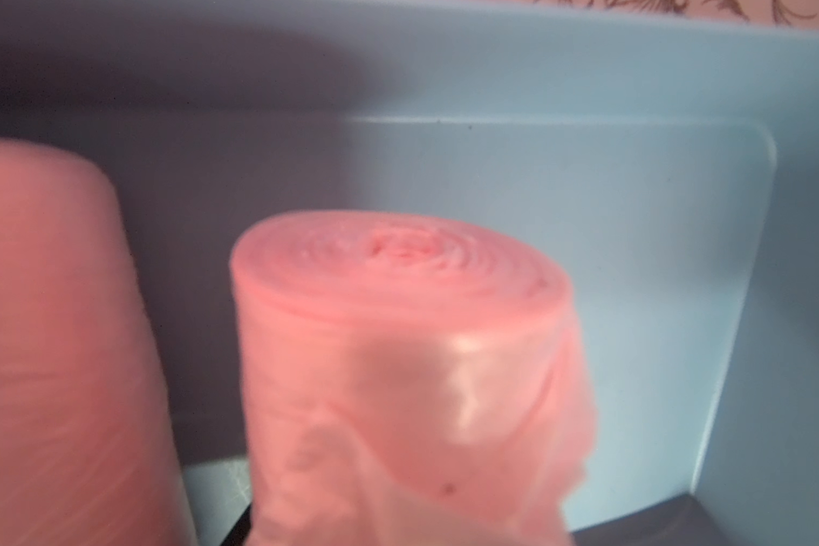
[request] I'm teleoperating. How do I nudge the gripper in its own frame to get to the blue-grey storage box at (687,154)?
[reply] 101 millimeters right, then 75 millimeters up, then 59 millimeters forward
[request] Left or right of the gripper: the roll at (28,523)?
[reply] left
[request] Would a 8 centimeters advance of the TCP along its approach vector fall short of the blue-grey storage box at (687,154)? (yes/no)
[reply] no
